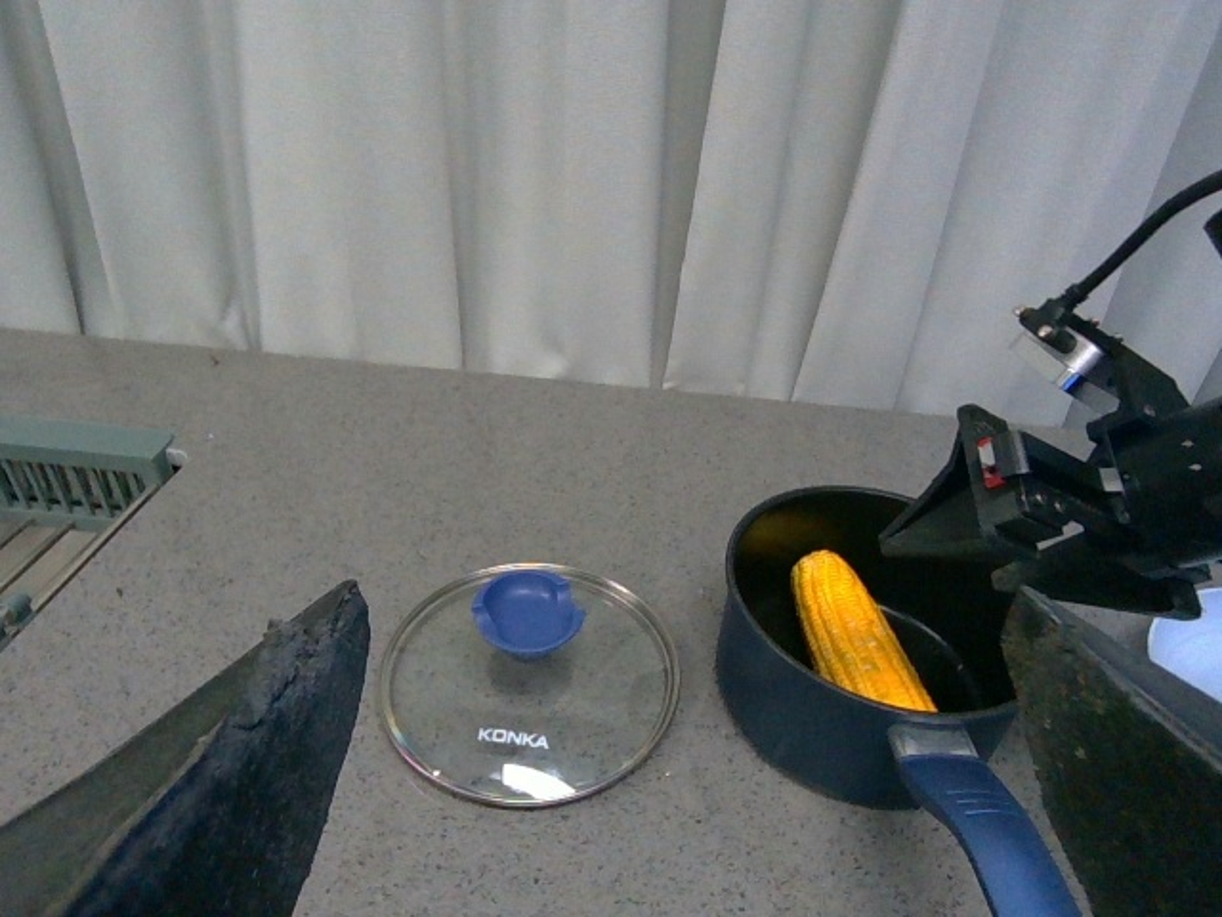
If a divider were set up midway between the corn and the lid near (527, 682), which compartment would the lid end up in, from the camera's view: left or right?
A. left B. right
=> A
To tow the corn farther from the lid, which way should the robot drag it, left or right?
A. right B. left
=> A
